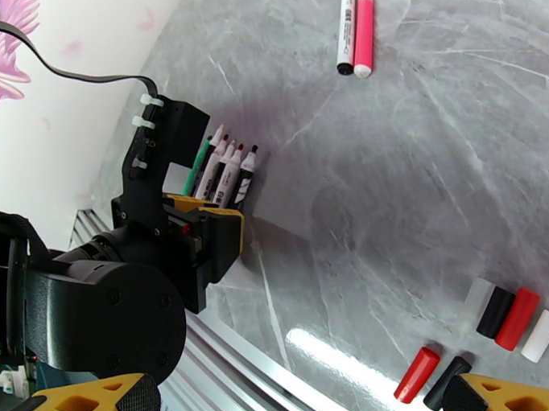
Question: With x increasing rightward in the image, would sorting the list [the red cap at pixel (427, 359), the white pen at pixel (226, 183)] by ascending x leave it unchanged?
A) yes
B) no
Answer: B) no

Question: Working up from the photo's lower edge, would the pink pen at pixel (363, 63) be met sooner than the white pen at pixel (226, 183)?
A) no
B) yes
Answer: A) no

Question: If the pink pen at pixel (363, 63) slid sideways at a constant speed, which way, right or left, would get it out of the photo sooner?
A) right
B) left
Answer: A) right

Question: Turn this picture through a half turn: is the pink pen at pixel (363, 63) then on the left or right of it?
A) left
B) right
Answer: A) left

Question: Treated as a south-up map, would the red cap at pixel (427, 359) lie to the north of the white pen at pixel (226, 183)?
A) no
B) yes
Answer: B) yes

